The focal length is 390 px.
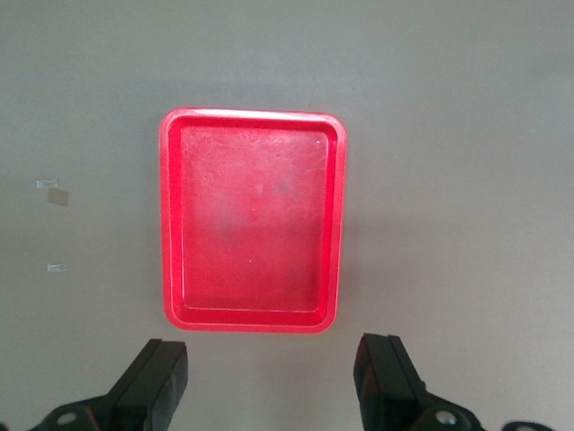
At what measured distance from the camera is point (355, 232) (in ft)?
1.954

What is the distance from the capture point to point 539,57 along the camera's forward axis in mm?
549

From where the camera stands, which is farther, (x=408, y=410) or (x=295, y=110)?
(x=295, y=110)

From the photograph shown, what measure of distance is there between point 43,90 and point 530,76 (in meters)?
0.710

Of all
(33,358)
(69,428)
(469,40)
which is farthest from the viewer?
(33,358)

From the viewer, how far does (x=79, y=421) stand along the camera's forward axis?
0.453 ft

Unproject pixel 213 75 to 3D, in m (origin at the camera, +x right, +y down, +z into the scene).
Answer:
(-0.105, -0.201, 0.558)

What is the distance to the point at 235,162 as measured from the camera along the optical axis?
0.577 meters

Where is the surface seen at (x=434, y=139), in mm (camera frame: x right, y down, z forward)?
(221, -113, 571)

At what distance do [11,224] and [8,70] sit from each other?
0.225 meters

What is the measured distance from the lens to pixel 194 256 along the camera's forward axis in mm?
601

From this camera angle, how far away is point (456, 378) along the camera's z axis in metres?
0.638

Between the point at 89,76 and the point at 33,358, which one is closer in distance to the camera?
the point at 89,76

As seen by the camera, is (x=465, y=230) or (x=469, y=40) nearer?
(x=469, y=40)

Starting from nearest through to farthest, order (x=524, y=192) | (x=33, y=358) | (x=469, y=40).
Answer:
(x=469, y=40) → (x=524, y=192) → (x=33, y=358)

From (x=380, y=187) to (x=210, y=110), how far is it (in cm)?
27.3

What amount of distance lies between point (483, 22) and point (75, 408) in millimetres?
641

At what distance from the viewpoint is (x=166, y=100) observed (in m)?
0.564

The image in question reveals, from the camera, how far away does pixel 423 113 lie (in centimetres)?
56.4

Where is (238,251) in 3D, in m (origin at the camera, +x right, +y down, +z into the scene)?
(-0.075, 0.056, 0.600)

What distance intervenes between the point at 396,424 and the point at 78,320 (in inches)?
23.59

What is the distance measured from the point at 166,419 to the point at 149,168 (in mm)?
462

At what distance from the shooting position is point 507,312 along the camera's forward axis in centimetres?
61.7
